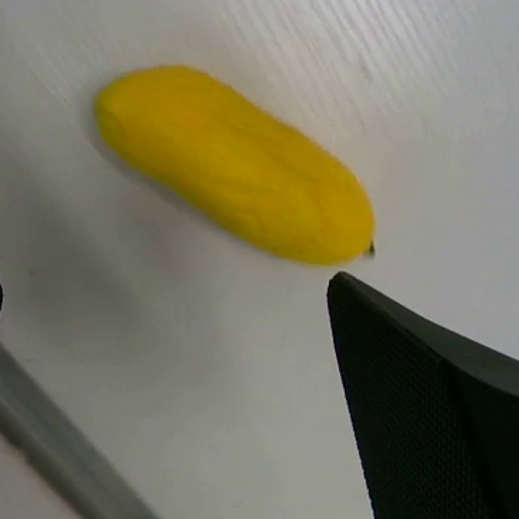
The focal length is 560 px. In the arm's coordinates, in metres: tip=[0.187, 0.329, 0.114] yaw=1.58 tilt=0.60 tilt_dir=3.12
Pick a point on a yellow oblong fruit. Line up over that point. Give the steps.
Yellow oblong fruit: at (268, 183)
Spot straight below the gripper: (166, 196)
Offset right in the picture ≈ 0.037 m
Offset up in the picture ≈ 0.015 m
Picture right, in the arm's axes = (cos(yaw), sin(yaw)) = (cos(1.58), sin(1.58)) = (-0.009, 1.000)
Picture up, in the arm's axes = (-sin(yaw), cos(yaw)) = (-1.000, -0.009)
Move = offset right × picture right + offset up × picture up = 0.037 × (-0.009, 1.000) + 0.015 × (-1.000, -0.009) = (-0.015, 0.037) m
Target = tip + move = (0.187, 0.329) + (-0.015, 0.037) = (0.172, 0.366) m
Length of the move = √((-0.015)² + 0.037²) = 0.040 m
Already lined up (within 0.02 m)? 0.040 ≥ 0.02, so no
